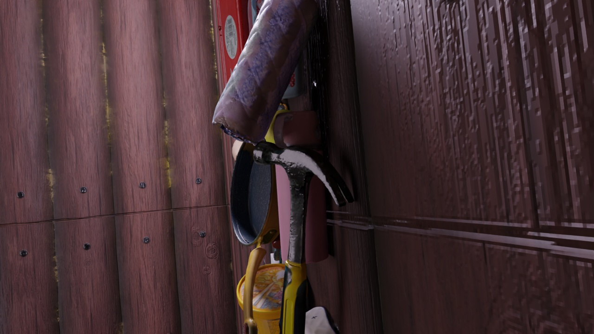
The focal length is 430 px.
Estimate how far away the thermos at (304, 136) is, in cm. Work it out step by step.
Opposite edges: (296, 111), (306, 263)
True span across the line of sight ≈ 20.2 cm
Apparent span = √((306 − 296)² + (263 − 111)²) = 152 px
Depth = focal length × true span / apparent span = 430 × 20.2 / 152 = 57.1 cm
